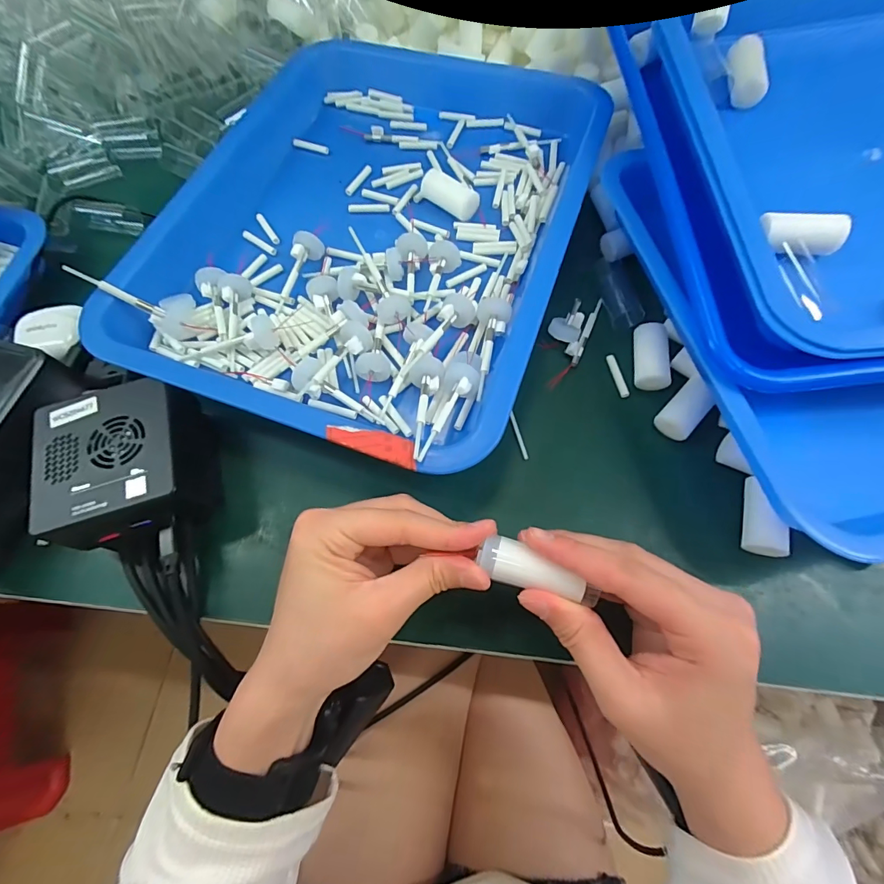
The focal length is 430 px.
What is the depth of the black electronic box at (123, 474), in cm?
24.3
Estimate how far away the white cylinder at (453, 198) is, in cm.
31.3
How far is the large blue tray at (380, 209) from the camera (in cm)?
30.5
